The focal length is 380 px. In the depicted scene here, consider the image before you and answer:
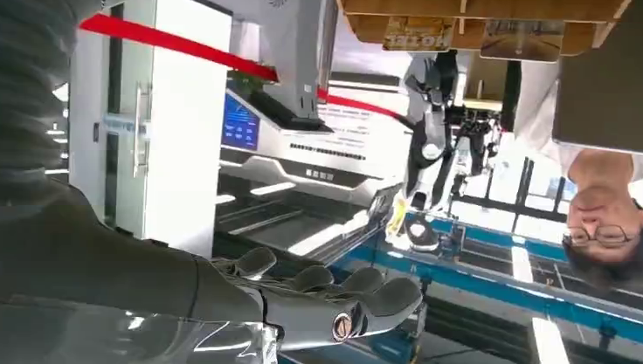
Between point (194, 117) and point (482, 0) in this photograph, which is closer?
point (482, 0)

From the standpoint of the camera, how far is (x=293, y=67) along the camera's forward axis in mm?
1535

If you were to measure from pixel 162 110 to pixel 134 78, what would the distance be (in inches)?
14.76

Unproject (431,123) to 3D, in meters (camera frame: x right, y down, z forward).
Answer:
(0.578, -0.309, 2.004)

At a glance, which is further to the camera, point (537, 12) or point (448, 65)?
point (448, 65)

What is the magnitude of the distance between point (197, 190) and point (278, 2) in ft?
9.179

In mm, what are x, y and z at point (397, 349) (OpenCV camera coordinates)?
(472, 1050, 2368)

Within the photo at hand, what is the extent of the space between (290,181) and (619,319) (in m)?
6.532

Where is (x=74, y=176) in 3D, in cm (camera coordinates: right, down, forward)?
(-261.0, -5.5, 394.3)

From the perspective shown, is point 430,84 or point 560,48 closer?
point 560,48

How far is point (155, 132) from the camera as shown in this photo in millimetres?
3310

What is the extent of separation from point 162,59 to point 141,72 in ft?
0.741

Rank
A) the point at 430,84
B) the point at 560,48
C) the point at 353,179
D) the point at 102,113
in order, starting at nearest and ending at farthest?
the point at 560,48 < the point at 430,84 < the point at 102,113 < the point at 353,179

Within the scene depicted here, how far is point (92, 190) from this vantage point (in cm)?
380.9

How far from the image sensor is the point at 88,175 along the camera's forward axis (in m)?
3.819

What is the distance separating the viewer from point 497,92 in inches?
98.84

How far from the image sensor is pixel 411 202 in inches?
83.86

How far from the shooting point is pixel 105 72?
3.520 metres

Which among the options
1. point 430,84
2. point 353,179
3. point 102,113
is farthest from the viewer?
point 353,179

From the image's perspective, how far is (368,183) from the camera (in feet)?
26.815

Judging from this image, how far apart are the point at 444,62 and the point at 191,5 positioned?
2.508 m

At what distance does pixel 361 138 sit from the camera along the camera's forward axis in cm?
818.7

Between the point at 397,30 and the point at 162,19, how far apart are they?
134.92 inches
